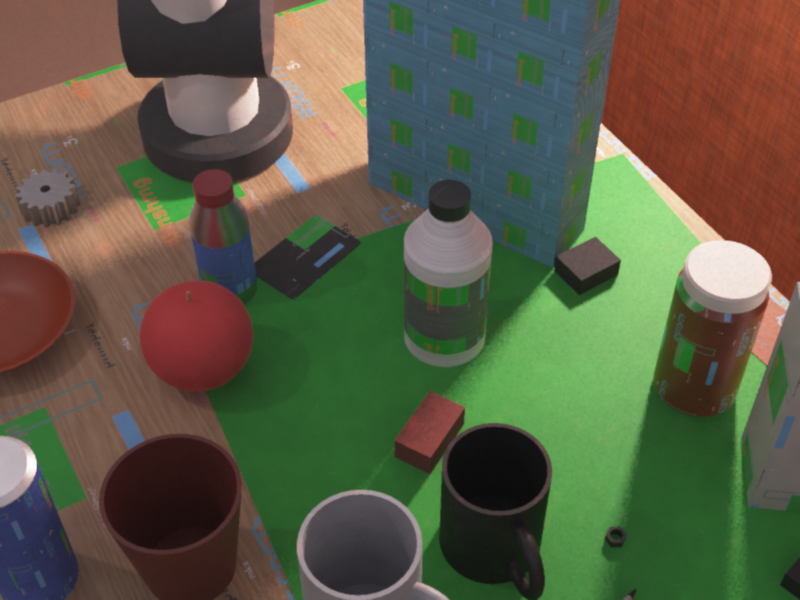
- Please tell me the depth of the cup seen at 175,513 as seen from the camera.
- 819 mm
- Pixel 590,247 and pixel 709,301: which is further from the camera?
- Pixel 590,247
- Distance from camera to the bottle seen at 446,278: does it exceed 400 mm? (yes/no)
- Yes
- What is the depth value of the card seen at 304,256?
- 1009 mm
